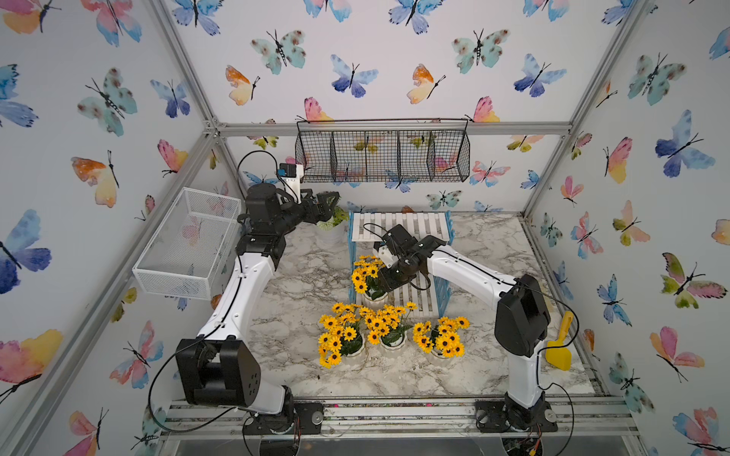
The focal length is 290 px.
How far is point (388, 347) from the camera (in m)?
0.801
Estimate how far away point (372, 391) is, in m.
0.801
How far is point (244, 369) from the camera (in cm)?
43.1
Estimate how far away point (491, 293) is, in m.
0.526
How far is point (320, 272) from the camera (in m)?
1.052
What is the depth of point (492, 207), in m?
1.261
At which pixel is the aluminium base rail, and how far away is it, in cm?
(430, 415), 76.6 cm
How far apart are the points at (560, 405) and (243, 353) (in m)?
0.834
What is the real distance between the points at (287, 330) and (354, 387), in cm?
27.9
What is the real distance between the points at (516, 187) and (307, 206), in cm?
90.6
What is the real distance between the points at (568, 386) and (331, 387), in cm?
67.0
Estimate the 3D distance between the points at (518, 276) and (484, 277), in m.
0.582
